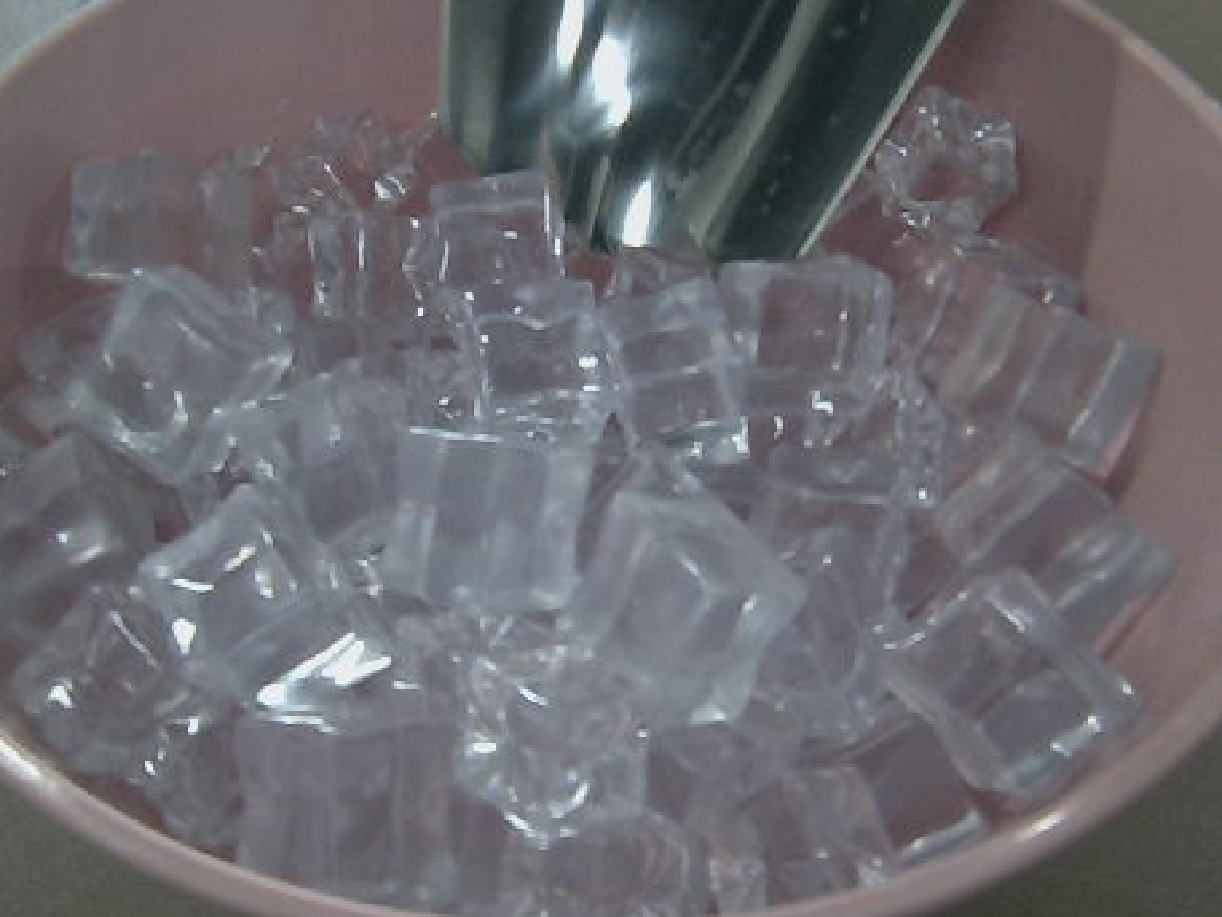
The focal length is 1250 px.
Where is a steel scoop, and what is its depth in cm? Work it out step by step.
Location: (700, 49)
Endpoints: (446, 68), (917, 68)
Size in pixels = 917 - 446 = 471 px
Actual size: about 8.2 cm
Distance from the camera = focal length * actual size / size in pixels = 1250 * 8.2 / 471 = 21.8 cm
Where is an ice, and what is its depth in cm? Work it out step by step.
Location: (491, 505)
Endpoints: (394, 511), (574, 536)
Size in pixels = sqrt((574 - 394)^2 + (536 - 511)^2) = 182 px
Actual size: about 2.7 cm
Distance from the camera = focal length * actual size / size in pixels = 1250 * 2.7 / 182 = 18.5 cm
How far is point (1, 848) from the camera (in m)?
0.225
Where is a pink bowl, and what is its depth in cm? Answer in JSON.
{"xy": [296, 22], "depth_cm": 24.0}
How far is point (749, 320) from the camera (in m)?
0.213
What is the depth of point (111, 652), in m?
0.167
